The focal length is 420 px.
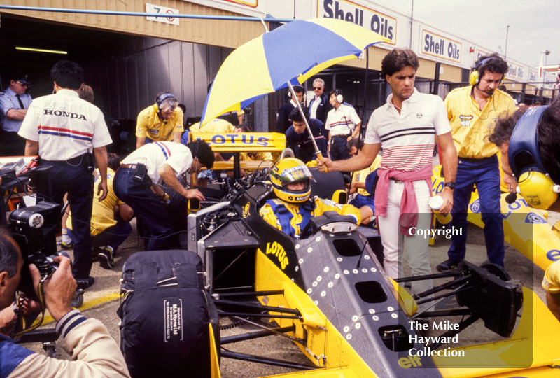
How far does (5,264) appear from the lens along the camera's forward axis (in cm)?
138

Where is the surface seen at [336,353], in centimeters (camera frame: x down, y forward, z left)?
(81, 208, -28)

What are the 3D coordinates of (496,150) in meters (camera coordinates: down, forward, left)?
(-0.36, 3.91, -2.02)

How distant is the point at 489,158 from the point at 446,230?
54.6 inches

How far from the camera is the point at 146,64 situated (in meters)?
12.5

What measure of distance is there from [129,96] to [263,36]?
1181cm

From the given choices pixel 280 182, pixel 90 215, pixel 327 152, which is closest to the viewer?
pixel 280 182

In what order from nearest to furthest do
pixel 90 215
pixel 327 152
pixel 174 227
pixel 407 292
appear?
pixel 407 292 → pixel 90 215 → pixel 174 227 → pixel 327 152

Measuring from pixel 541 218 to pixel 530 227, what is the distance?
246mm

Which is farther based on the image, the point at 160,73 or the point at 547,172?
the point at 160,73

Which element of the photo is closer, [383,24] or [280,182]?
[280,182]

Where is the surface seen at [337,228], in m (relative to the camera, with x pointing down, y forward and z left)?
(0.24, 2.53, -0.34)

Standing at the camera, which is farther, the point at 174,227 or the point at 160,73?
the point at 160,73

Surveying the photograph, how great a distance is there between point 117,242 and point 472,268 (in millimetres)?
3862

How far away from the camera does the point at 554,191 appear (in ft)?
5.19

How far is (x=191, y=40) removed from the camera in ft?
25.2

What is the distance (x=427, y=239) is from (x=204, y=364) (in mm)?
1799

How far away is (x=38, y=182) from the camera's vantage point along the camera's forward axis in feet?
11.7

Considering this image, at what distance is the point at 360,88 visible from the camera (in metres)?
18.5

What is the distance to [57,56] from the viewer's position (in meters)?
17.9

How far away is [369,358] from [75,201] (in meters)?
3.15

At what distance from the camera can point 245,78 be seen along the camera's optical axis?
3010 millimetres

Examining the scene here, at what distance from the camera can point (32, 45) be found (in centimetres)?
1562
